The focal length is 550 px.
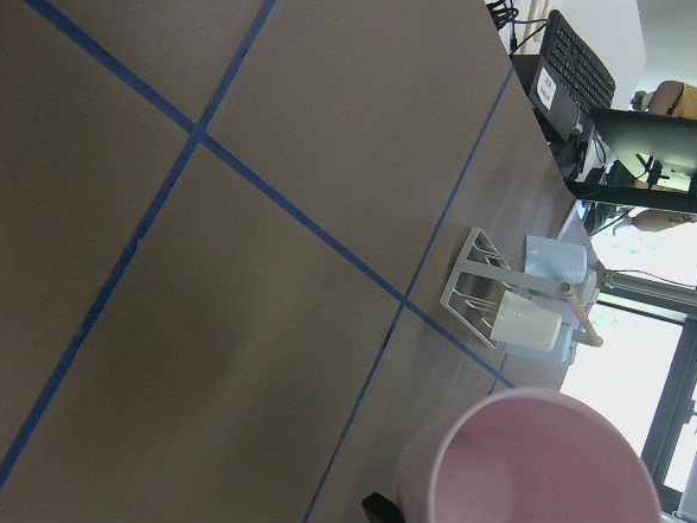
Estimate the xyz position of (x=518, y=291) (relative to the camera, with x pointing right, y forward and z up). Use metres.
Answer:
(0.312, 1.013, -0.054)

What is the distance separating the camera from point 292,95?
0.533 meters

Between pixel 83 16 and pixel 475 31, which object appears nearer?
pixel 83 16

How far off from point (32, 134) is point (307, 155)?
26.0 centimetres

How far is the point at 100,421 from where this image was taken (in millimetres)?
458

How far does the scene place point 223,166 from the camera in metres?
0.493

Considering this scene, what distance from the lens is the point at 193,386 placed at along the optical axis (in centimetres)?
52.3

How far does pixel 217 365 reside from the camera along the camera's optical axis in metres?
0.539

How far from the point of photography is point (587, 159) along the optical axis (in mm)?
1415

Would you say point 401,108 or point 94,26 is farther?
point 401,108

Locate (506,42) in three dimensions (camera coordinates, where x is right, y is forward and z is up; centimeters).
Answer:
(28.9, 100.6, 40.1)

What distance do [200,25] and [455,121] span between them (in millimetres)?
409

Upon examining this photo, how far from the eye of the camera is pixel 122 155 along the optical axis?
1.386 ft

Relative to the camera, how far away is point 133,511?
50.2cm

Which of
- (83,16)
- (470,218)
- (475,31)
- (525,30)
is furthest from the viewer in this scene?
(525,30)

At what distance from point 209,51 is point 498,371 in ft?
2.706

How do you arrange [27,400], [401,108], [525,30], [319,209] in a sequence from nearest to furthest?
1. [27,400]
2. [319,209]
3. [401,108]
4. [525,30]

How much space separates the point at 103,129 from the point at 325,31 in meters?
0.249

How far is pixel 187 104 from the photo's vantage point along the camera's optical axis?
1.486ft

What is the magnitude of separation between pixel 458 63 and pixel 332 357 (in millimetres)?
417

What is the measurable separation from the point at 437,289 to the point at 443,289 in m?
0.018

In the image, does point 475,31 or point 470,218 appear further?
point 470,218

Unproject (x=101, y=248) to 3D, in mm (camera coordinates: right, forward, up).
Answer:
(-192, 426, 10)
